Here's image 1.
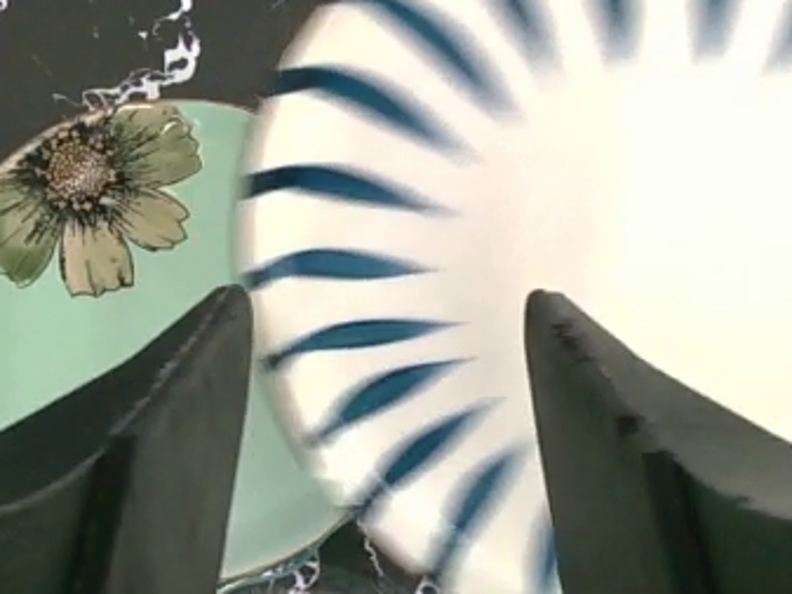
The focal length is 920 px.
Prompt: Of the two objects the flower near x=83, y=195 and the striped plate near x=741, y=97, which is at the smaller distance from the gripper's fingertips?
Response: the striped plate

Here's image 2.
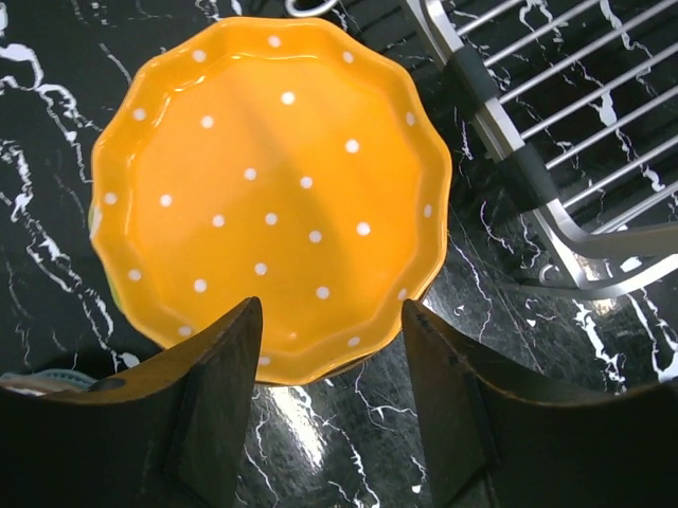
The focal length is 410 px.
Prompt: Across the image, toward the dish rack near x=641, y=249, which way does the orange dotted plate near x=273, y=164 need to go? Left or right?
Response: right

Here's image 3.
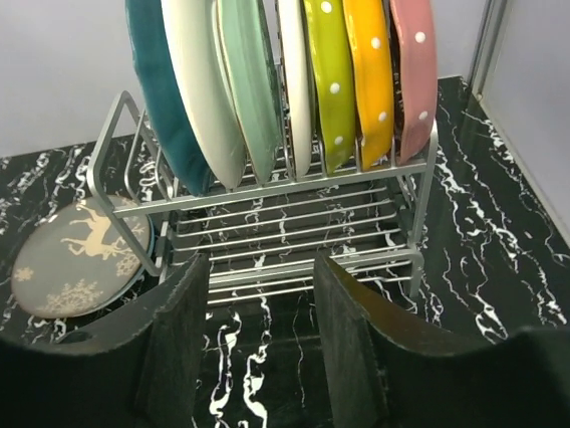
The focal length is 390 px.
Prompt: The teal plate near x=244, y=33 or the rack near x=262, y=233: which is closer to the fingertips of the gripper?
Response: the teal plate

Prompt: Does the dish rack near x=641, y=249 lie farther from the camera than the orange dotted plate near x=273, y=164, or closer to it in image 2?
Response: closer

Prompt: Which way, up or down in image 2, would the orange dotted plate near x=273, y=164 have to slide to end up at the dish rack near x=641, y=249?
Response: down

